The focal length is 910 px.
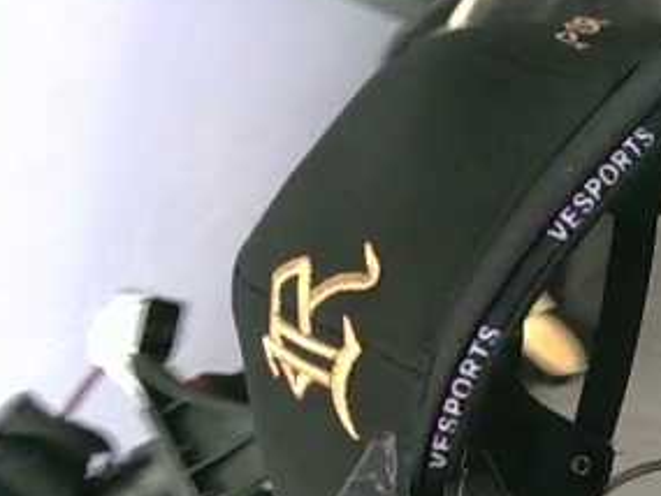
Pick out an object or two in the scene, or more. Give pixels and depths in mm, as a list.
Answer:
- black cap (383, 249): 194 mm

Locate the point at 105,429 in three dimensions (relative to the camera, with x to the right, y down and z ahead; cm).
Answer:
(-21.1, 17.3, 87.7)

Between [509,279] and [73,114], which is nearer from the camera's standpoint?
[509,279]

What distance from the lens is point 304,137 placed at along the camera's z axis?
973 mm

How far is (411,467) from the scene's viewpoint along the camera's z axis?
0.121 meters

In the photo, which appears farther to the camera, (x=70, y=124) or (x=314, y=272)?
(x=70, y=124)

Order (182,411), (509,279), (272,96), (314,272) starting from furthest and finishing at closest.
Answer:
(272,96)
(182,411)
(314,272)
(509,279)

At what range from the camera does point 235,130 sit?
0.941 m

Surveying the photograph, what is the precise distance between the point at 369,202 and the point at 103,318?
16.22 inches

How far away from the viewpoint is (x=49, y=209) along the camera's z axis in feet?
2.840

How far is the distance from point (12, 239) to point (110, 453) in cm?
34.1

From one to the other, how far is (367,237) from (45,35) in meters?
0.740

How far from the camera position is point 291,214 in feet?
0.773

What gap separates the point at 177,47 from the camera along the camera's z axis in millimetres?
919

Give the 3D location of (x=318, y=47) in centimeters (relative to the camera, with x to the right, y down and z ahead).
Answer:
(-0.9, -20.6, 98.0)

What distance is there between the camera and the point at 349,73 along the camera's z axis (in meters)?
0.994

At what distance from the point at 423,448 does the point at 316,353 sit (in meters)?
0.089

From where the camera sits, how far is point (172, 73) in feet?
3.006
